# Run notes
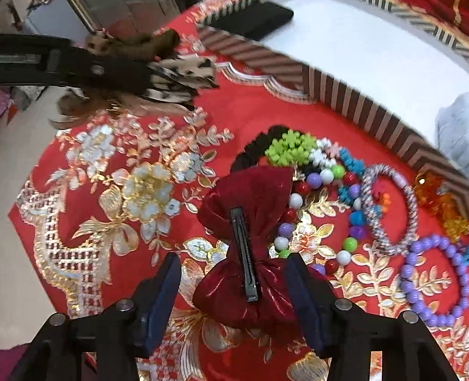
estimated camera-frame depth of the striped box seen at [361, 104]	14.6 centimetres
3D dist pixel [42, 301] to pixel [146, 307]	20.4 centimetres
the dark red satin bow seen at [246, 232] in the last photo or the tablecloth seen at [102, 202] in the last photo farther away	the tablecloth
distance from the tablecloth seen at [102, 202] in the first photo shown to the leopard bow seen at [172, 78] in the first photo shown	13.1 centimetres
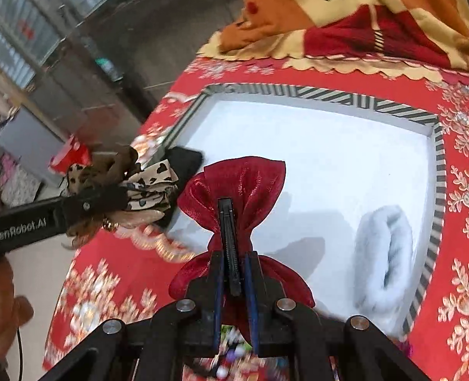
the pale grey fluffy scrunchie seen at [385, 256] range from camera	13.9 centimetres
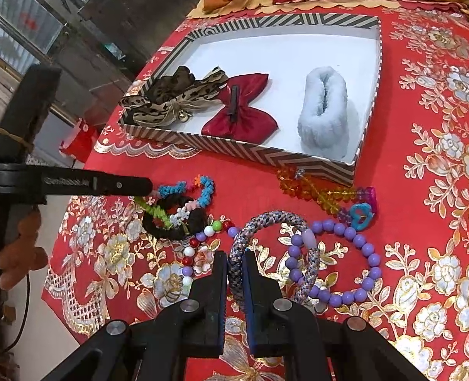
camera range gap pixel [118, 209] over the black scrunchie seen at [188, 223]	7.6 centimetres
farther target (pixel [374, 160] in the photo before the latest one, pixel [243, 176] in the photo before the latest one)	pixel [374, 160] in the photo before the latest one
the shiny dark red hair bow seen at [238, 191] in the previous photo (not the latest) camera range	14.0 centimetres
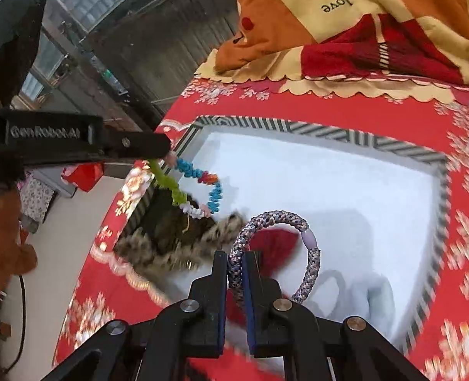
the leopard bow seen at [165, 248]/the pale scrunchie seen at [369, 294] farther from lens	the leopard bow
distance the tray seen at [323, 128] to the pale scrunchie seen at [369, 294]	17.1 centimetres
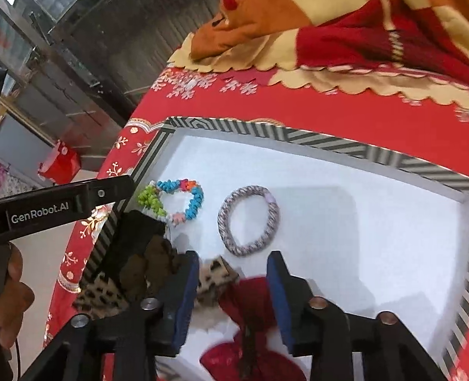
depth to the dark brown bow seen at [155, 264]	17.3 centimetres
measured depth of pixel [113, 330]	6.5 centimetres
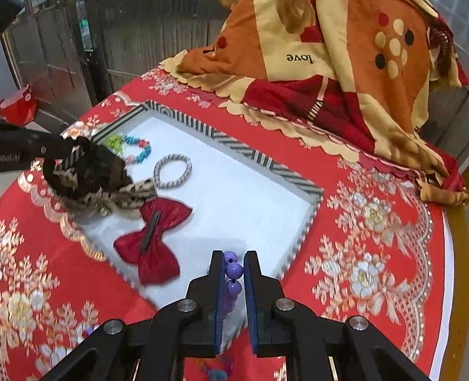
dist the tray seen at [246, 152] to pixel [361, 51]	35.4 centimetres
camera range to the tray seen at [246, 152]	33.1 centimetres
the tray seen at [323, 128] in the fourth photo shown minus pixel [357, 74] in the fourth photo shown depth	-6.0 centimetres
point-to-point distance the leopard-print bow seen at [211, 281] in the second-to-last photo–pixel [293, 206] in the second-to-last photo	9.3 centimetres
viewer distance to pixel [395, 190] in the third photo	15.8 centimetres
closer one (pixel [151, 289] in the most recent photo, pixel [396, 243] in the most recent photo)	pixel [151, 289] in the most recent photo
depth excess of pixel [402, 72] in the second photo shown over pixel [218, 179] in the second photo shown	12.6 centimetres
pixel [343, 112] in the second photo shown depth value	26.4 centimetres
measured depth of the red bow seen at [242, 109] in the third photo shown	24.4 centimetres
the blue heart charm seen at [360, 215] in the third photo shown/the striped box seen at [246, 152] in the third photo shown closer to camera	the blue heart charm
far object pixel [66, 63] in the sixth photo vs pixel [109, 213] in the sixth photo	pixel [66, 63] in the sixth photo
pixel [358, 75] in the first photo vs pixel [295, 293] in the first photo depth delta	9.6 centimetres
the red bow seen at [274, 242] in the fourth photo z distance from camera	21.5 centimetres
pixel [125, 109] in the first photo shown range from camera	13.4 centimetres
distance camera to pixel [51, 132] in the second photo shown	203.0 centimetres
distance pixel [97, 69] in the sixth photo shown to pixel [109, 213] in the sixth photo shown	115.6 centimetres
